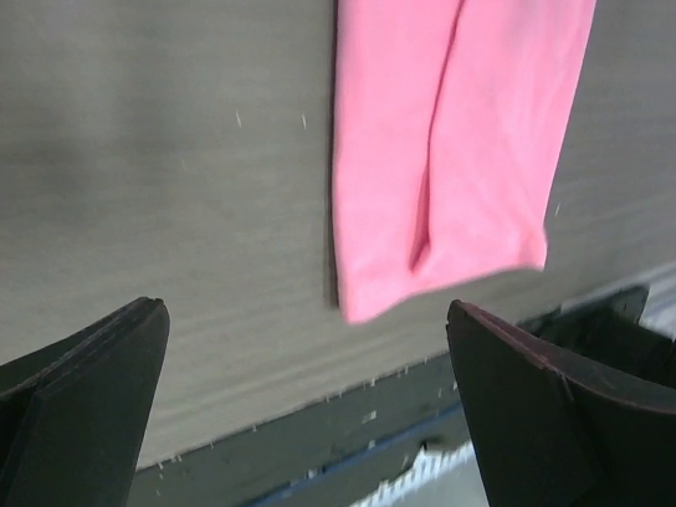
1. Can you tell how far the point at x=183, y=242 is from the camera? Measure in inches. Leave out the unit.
8.7
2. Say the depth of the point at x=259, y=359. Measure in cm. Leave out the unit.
26.8
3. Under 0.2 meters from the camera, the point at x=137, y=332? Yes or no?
Yes
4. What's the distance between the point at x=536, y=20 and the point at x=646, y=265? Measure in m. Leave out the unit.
0.352
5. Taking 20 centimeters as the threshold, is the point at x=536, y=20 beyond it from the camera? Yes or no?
Yes
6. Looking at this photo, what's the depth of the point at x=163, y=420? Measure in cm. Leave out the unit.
24.5
